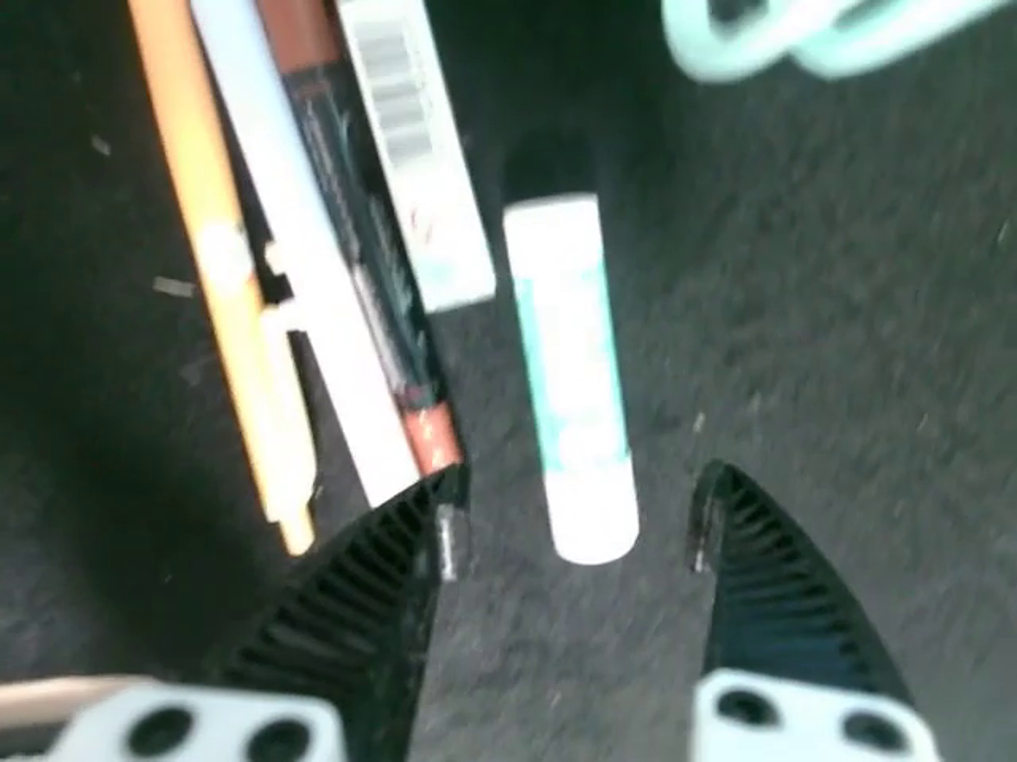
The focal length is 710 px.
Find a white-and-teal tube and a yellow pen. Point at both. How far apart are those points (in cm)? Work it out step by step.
White-and-teal tube: pixel (572, 365), depth ≈ 16.5 cm
Yellow pen: pixel (224, 270), depth ≈ 15.9 cm
Difference in the image plane ≈ 8.0 cm
Depth difference = 16.5 − 15.9 = 0.6 cm
Total distance = √(difference in the image plane² + depth difference²) = √(8.0² + 0.6²) = 8.0 cm
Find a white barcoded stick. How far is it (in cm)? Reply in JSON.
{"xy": [417, 143], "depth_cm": 15.6}
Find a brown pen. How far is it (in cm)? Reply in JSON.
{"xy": [342, 207], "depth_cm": 15.7}
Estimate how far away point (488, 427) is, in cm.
17.8
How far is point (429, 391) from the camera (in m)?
0.172
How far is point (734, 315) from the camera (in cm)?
17.6
